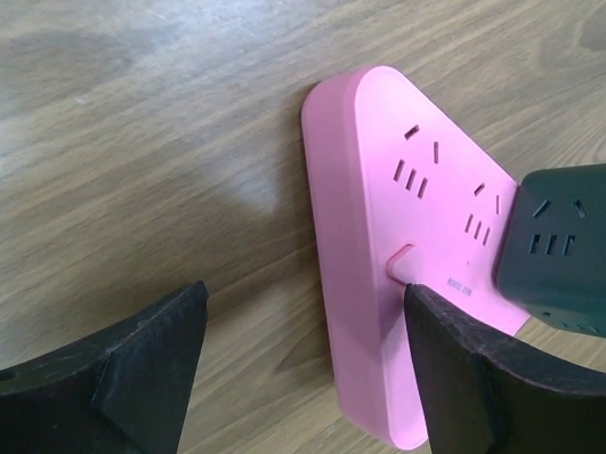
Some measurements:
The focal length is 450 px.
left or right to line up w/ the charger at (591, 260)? Right.
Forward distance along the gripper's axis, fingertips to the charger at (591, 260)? 9 millimetres in the pointing direction.
